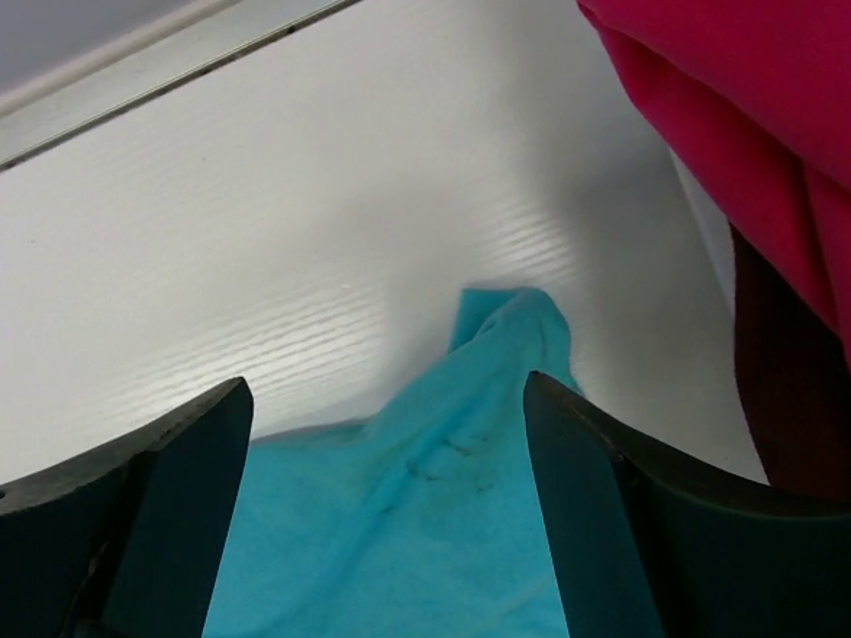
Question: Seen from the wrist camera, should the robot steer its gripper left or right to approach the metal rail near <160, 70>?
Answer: Left.

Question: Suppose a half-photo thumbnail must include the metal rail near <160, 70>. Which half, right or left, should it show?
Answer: Left.

